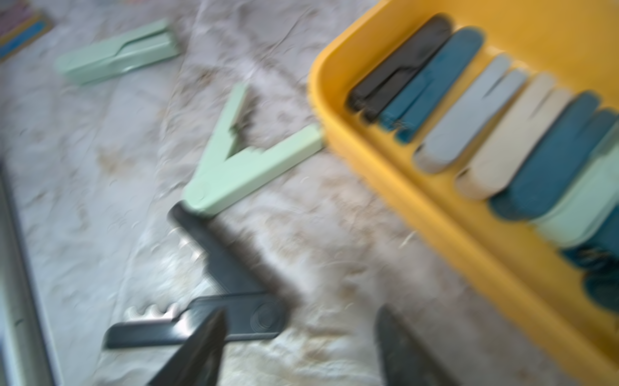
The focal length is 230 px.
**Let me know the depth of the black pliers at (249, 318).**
17.0 cm

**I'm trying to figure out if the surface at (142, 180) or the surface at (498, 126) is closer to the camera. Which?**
the surface at (498, 126)

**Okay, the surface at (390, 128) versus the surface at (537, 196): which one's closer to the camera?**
the surface at (537, 196)

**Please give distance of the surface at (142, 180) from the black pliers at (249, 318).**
18.9 cm

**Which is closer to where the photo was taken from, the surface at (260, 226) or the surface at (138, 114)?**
the surface at (260, 226)

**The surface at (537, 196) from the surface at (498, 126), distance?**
6.3 cm

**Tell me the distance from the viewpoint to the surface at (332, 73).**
20.4 cm

